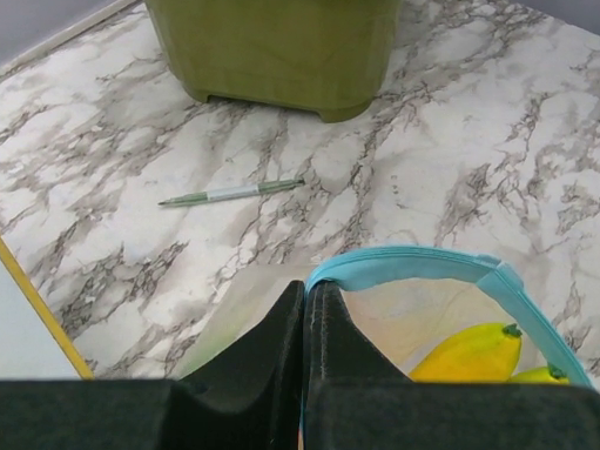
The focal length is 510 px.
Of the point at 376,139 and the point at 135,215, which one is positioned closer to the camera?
the point at 135,215

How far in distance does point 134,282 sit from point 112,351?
2.44 inches

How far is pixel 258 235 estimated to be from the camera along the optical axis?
466 millimetres

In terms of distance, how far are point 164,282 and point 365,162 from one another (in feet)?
0.740

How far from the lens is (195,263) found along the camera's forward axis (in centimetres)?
45.0

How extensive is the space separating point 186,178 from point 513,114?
1.181 ft

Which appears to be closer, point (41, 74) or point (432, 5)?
point (41, 74)

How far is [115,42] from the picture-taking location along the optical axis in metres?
0.639

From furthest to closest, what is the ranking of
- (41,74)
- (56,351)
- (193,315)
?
(41,74)
(193,315)
(56,351)

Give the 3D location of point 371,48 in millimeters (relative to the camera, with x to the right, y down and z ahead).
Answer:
(67, -163, 469)

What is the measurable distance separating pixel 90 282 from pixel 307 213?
0.646 feet

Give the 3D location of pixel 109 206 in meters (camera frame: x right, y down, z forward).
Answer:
(-0.178, -0.018, 0.490)

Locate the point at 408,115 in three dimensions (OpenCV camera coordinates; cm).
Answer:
(11.9, -12.0, 55.2)

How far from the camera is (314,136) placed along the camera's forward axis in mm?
536

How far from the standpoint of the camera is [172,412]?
0.117 ft

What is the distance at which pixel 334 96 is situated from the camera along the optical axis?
0.510 m

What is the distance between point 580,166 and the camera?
0.504m

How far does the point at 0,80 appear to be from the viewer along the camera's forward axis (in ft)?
1.981

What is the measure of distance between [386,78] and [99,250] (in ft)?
1.194

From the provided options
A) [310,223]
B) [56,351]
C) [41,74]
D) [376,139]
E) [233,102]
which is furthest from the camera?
[41,74]

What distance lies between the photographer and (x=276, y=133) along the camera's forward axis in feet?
1.772

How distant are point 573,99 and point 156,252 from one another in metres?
0.483

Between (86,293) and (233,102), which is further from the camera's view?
(233,102)
